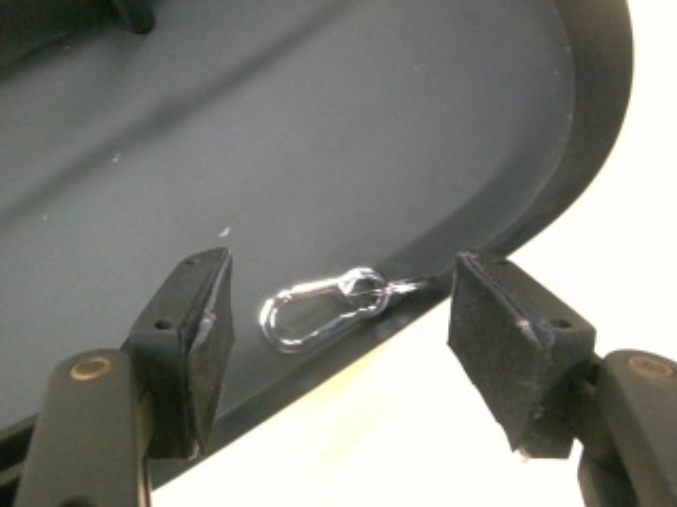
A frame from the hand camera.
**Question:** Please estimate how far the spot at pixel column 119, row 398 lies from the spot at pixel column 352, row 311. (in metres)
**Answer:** 0.120 metres or so.

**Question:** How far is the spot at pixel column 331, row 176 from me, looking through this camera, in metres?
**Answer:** Around 0.176 metres.

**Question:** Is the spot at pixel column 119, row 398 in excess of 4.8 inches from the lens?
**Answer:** no

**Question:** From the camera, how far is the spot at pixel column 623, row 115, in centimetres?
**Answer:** 16.7 centimetres from the camera.

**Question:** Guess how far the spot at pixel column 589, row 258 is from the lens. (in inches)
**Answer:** Roughly 7.6 inches from the viewpoint.

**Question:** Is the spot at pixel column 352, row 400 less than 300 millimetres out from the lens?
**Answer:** yes

